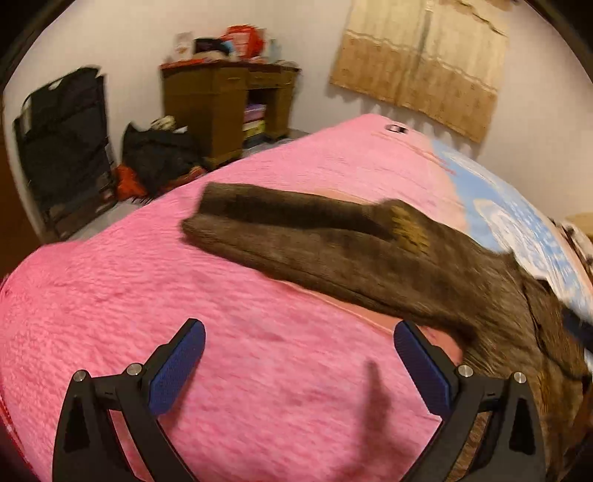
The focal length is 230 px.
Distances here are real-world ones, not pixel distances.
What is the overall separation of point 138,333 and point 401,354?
0.148 m

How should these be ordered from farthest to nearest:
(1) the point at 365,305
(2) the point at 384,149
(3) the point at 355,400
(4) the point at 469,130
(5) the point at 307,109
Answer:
1. (5) the point at 307,109
2. (4) the point at 469,130
3. (2) the point at 384,149
4. (1) the point at 365,305
5. (3) the point at 355,400

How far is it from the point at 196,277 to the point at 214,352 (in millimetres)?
54

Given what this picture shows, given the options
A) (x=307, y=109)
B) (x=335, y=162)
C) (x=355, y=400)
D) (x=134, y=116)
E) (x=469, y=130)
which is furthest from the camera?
(x=307, y=109)

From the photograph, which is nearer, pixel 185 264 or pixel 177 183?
pixel 185 264

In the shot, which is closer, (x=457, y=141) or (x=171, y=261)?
(x=171, y=261)

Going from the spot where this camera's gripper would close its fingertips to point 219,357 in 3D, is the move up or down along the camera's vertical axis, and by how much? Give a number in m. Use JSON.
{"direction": "down", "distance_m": 0.022}

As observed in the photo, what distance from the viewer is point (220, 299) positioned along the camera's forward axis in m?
0.135

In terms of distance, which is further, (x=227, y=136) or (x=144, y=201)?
(x=227, y=136)

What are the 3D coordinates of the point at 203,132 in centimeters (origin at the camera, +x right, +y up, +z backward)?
(-62.2, 81.9, -126.9)

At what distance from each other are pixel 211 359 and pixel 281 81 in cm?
210.0

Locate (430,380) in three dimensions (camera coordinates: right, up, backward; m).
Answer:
(0.051, -0.047, -0.066)

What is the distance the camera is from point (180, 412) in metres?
0.087

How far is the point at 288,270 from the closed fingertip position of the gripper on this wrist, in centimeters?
3.3

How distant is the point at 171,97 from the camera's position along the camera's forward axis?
3.797 ft

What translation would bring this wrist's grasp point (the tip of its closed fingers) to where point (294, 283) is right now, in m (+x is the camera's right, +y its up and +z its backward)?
(-0.002, 0.016, -0.023)

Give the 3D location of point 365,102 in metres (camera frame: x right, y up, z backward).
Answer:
(0.627, 1.392, -1.660)

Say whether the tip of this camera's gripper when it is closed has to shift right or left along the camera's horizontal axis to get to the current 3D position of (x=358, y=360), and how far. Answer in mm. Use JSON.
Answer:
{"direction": "right", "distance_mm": 36}

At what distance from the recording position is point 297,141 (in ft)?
1.201

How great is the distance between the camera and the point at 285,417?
99 mm

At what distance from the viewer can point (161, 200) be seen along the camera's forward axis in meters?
0.199

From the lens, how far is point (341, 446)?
3.49 inches

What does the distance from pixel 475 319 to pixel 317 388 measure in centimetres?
14.2

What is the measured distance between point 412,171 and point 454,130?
1.787 m

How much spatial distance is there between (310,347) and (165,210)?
6.86 inches

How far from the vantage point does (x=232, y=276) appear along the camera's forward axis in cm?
14.8

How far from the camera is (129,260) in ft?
0.463
